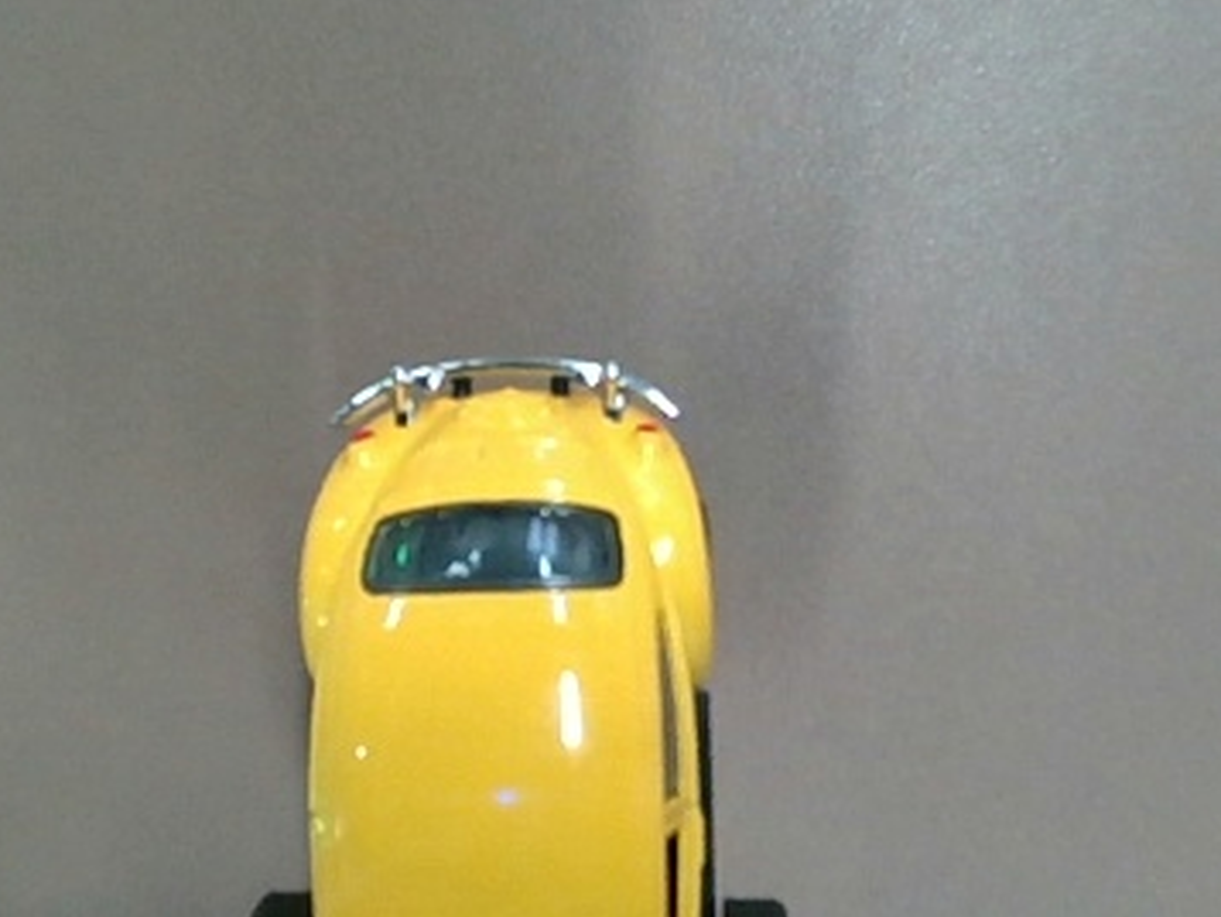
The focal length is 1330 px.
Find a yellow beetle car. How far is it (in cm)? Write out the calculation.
Position in the image: (507, 603)
Endpoints: (312, 833), (706, 833)
Size in pixels = 706 − 312 = 394 px
Real size ≈ 3.8 cm
Distance from the camera = focal length × real size ÷ size in pixels = 1330 × 3.8 ÷ 394 = 12.8 cm
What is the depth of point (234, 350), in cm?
18.4
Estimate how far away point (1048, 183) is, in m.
0.18
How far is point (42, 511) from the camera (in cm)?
18.4
